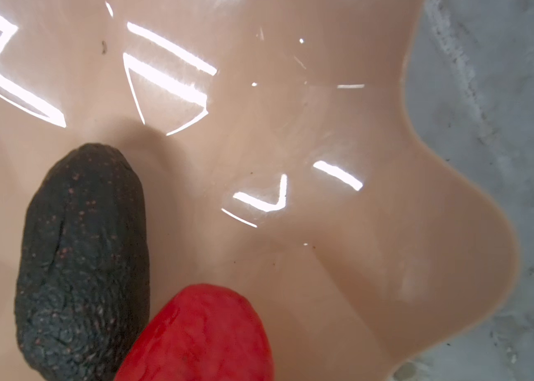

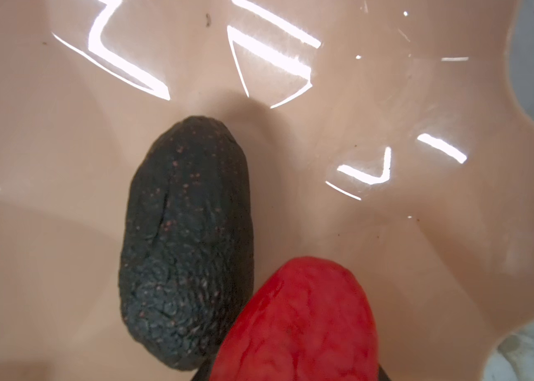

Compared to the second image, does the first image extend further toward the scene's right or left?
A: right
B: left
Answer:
A
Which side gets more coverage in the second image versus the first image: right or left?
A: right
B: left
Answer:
B
